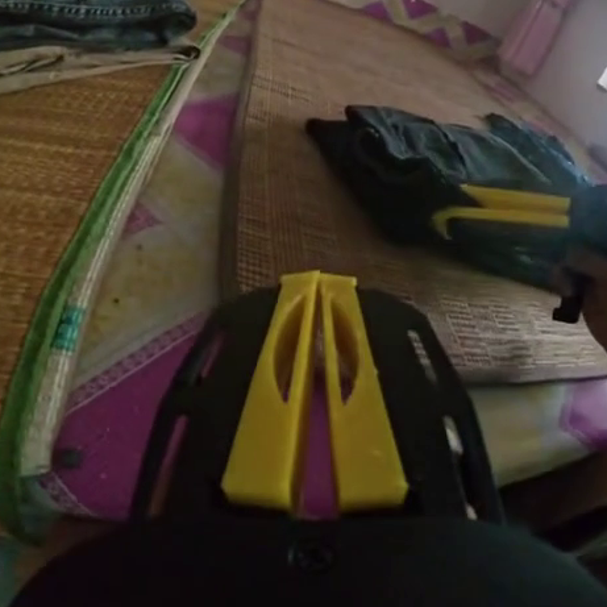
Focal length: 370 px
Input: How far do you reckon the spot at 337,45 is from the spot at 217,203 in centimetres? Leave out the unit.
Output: 101.2
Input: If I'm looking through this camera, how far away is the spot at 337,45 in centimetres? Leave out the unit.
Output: 107.4
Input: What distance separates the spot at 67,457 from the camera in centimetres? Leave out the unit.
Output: 22.9
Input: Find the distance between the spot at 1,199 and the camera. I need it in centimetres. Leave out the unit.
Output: 30.1
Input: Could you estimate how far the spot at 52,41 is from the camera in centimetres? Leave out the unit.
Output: 40.8
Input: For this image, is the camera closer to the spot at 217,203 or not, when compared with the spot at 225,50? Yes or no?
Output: yes
